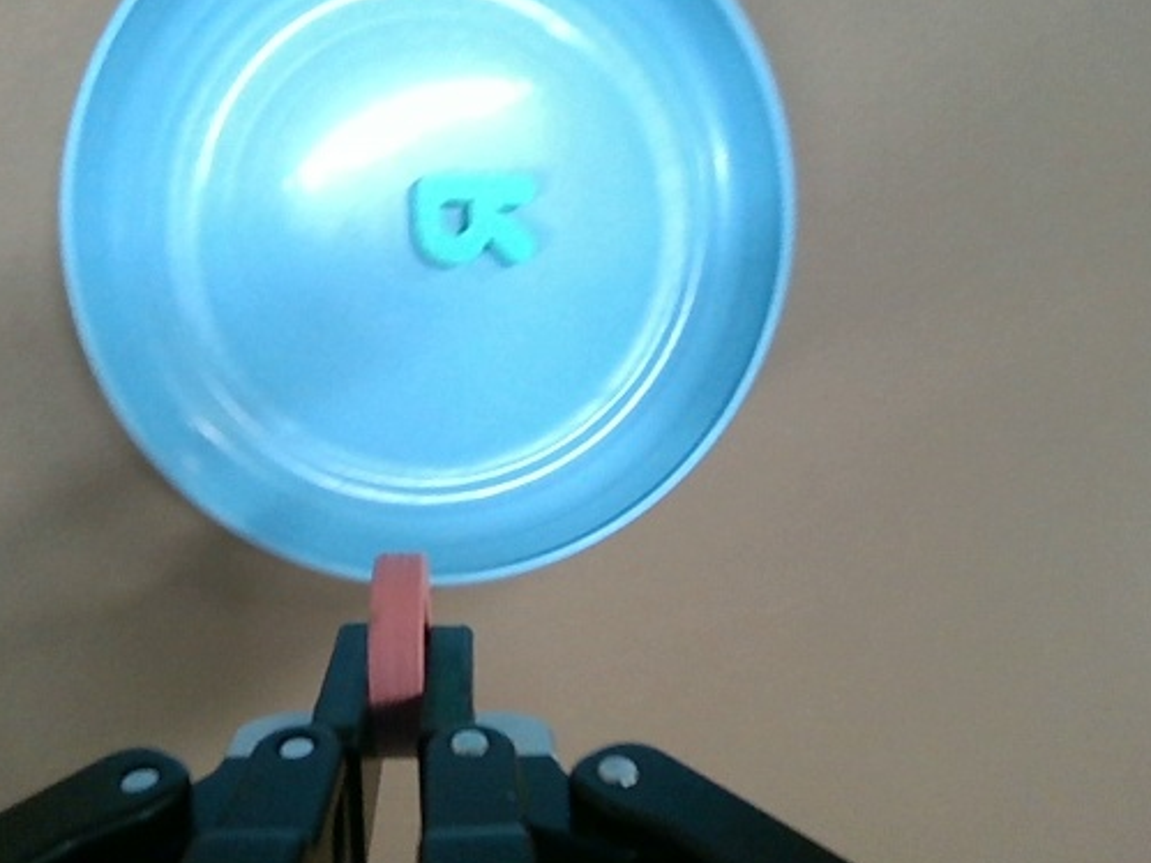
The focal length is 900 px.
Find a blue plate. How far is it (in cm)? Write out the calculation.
Pixel: (425, 208)
Edges: (63, 208), (792, 208)
Apparent size = 792 - 63 = 729 px
Real size ~ 19.5 cm
Distance from the camera = focal length * real size / apparent size = 900 * 19.5 / 729 = 24.1 cm
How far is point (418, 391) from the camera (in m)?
0.26
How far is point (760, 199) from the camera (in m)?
0.26
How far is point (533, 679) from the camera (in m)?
0.29
